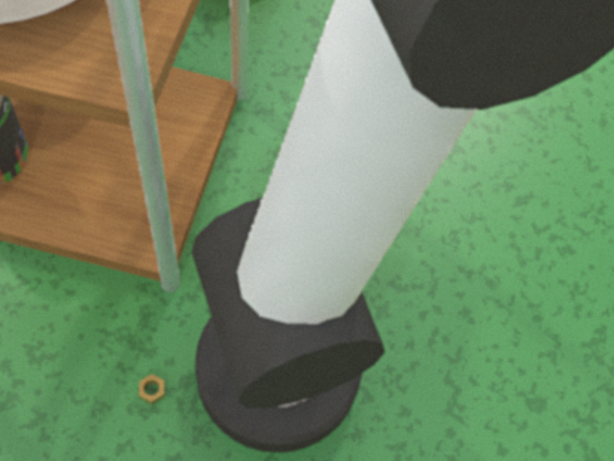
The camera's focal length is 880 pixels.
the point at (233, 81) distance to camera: 0.83 metres
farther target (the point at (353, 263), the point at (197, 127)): the point at (197, 127)
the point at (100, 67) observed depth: 0.56 metres
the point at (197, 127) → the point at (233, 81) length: 0.06 metres
